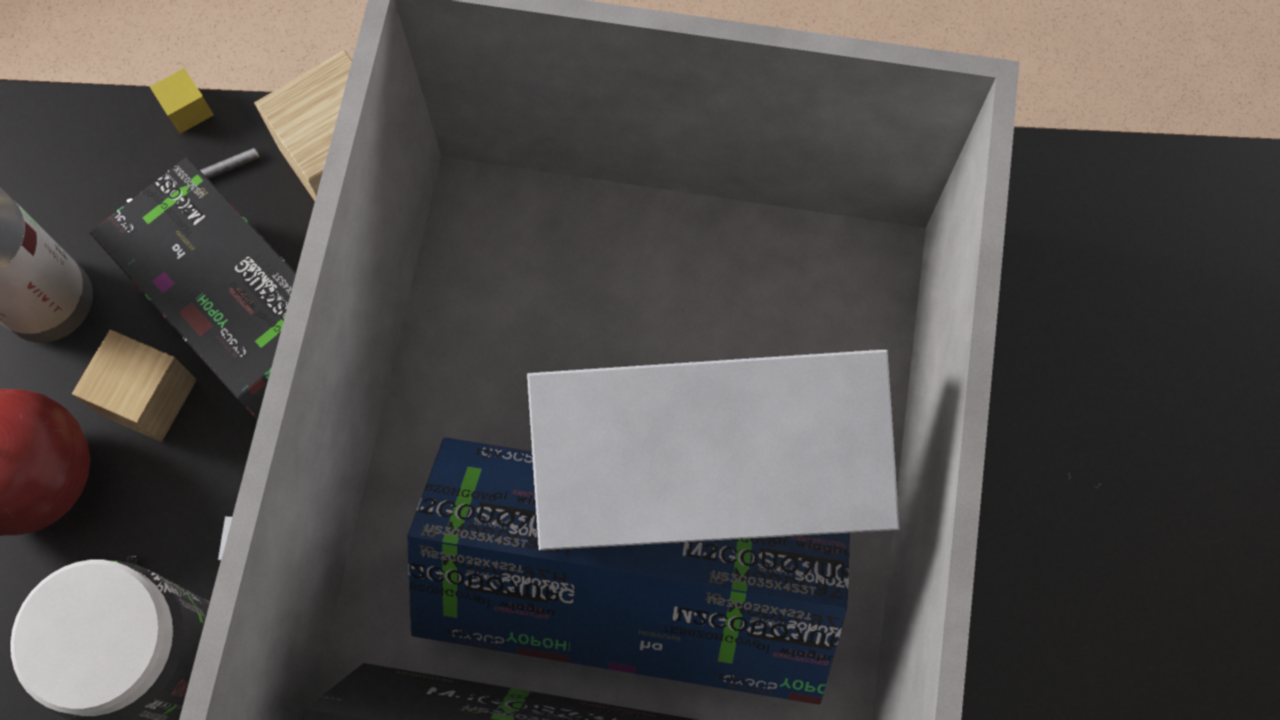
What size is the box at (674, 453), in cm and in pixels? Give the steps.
True size ~ 15.3 cm
Opposite edges: (533, 463), (892, 439)
Size in the image = sqrt((892 - 533)**2 + (463 - 439)**2) = 360 px
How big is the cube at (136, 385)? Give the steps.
True size ~ 5.1 cm
Opposite edges: (92, 361), (179, 409)
Size in the image = sqrt((179 - 92)**2 + (409 - 361)**2) = 99 px
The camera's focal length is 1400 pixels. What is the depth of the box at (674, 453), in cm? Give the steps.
Distance from the camera = focal length * true size / size in the image = 1400 * 15.3 / 360 = 59.5 cm
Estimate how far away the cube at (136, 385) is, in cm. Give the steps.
Distance from the camera = focal length * true size / size in the image = 1400 * 5.1 / 99 = 72.1 cm
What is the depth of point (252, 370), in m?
0.685
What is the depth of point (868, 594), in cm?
72.5
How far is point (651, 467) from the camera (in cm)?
59.4
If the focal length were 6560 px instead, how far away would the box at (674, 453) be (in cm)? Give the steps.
Distance from the camera = focal length * true size / size in the image = 6560 * 15.3 / 360 = 278.8 cm
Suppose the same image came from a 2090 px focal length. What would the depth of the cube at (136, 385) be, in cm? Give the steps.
Distance from the camera = focal length * true size / size in the image = 2090 * 5.1 / 99 = 107.7 cm
